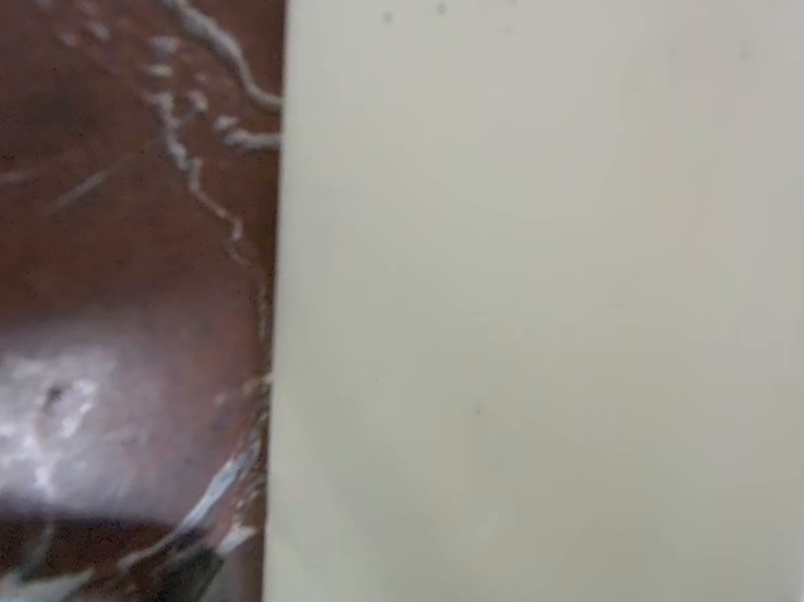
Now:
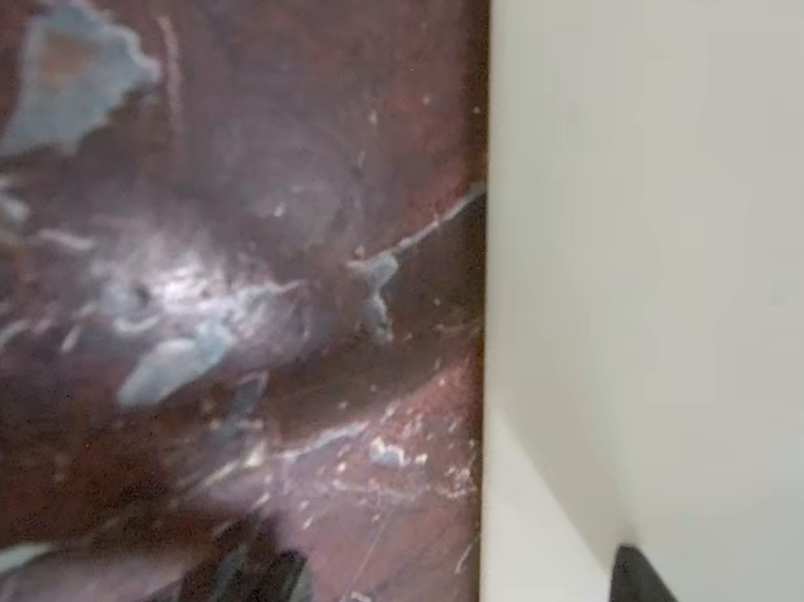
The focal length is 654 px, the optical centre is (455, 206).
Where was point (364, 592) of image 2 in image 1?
out of view
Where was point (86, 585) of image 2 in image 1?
out of view
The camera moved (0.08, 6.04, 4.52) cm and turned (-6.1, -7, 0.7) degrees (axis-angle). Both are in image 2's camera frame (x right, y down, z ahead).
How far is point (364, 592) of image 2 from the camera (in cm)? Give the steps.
Same point in image 1: out of view, so can't triangulate
Depth ≈ 11.6 cm
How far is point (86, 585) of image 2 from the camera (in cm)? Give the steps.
Same point in image 1: out of view, so can't triangulate
Depth ≈ 7.6 cm
